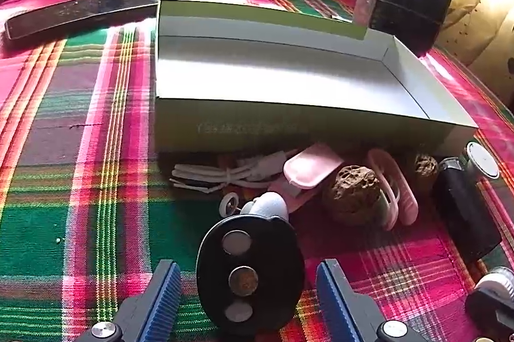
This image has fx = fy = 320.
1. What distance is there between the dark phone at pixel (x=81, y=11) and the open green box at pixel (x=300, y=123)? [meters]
0.245 meters
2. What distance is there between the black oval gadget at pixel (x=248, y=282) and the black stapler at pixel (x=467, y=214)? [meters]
0.142 meters
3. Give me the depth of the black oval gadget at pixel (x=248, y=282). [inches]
4.2 inches
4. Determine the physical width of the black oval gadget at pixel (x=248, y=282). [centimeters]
4.0 centimeters
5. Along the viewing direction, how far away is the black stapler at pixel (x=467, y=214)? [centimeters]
16.0 centimeters
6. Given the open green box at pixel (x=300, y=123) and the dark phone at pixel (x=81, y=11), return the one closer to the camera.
the open green box
